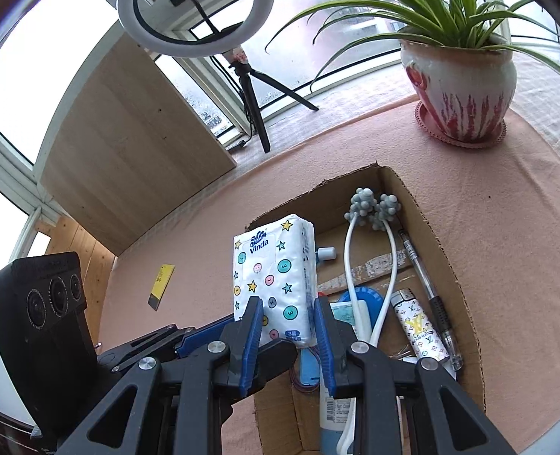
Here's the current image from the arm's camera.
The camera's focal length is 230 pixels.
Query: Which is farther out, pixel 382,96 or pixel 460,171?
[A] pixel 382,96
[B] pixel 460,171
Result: A
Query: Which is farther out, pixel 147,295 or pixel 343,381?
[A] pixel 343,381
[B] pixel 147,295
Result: B
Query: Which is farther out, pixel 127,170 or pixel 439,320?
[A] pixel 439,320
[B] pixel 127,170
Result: B
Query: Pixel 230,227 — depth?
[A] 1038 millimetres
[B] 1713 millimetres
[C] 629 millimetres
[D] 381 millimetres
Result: D
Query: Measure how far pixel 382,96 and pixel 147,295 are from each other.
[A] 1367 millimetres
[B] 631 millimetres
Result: B
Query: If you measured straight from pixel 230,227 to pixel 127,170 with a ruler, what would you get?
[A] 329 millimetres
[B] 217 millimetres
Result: A
